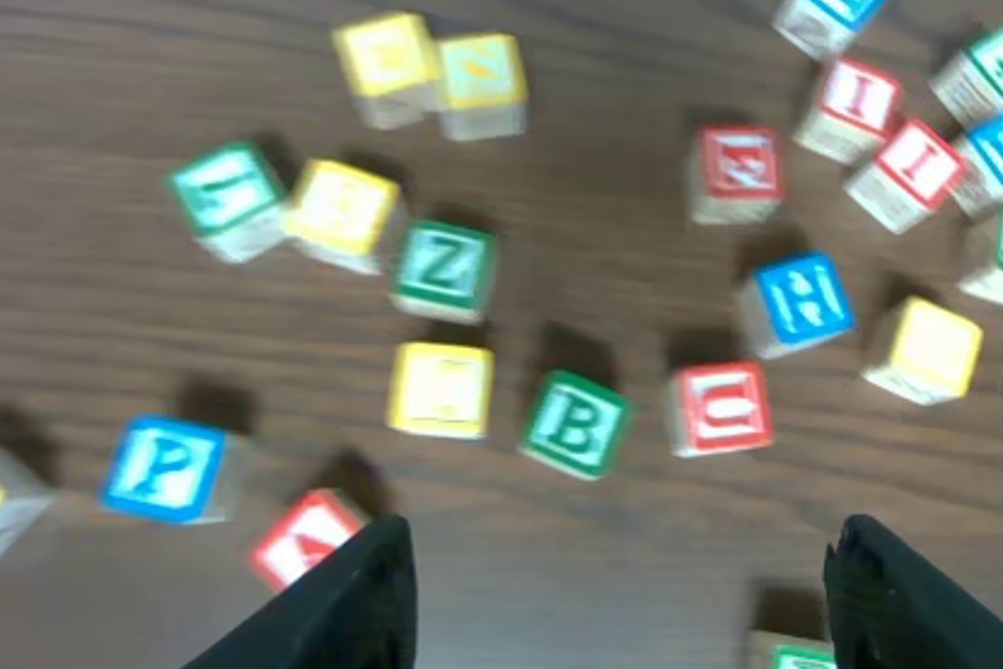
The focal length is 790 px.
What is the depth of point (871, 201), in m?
0.34
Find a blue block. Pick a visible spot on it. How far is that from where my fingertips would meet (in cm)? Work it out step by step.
Where the fingertips would meet: pixel (609, 561), depth ≈ 9.5 cm
Blue block: pixel (167, 460), depth ≈ 25.7 cm
Ahead = object depth - fingertip depth = 25.7 - 9.5 = 16.2 cm
Right of the fingertips ≈ -14.7 cm
Down from the fingertips ≈ 2.4 cm
Straight-line distance = √(ahead² + right² + down²) = √(16.2² + (-14.7)² + 2.4²) = 22.0 cm
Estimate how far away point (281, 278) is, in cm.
30.7
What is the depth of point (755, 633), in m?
0.29
